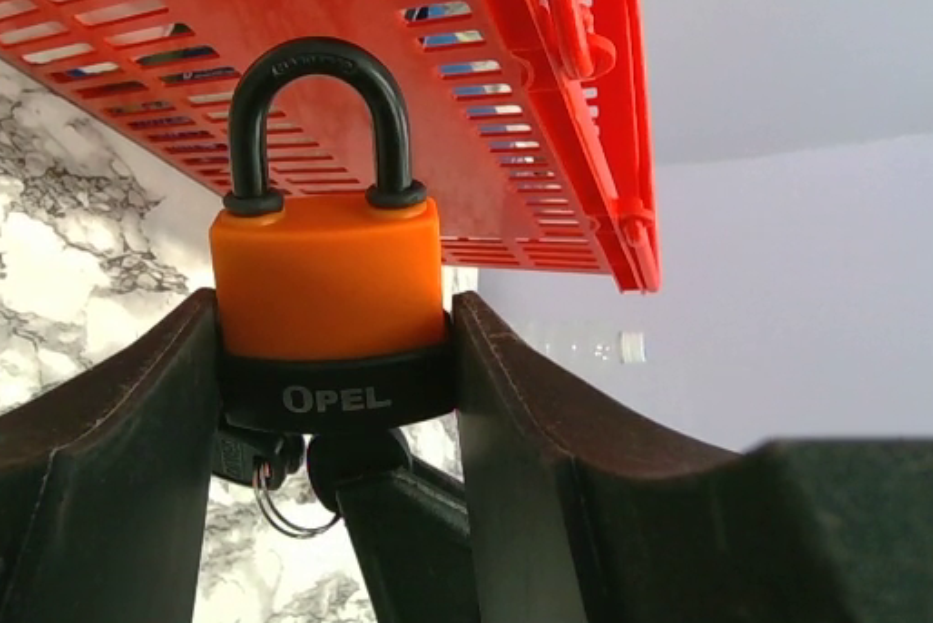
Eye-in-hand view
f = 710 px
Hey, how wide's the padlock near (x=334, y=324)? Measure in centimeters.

Approximately 4.0 cm

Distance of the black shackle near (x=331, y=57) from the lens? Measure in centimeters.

Approximately 11.6 cm

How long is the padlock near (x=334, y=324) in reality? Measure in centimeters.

Approximately 7.0 cm

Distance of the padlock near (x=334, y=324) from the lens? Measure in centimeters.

Approximately 12.7 cm

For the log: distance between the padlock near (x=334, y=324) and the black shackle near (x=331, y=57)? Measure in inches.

Approximately 1.8 in

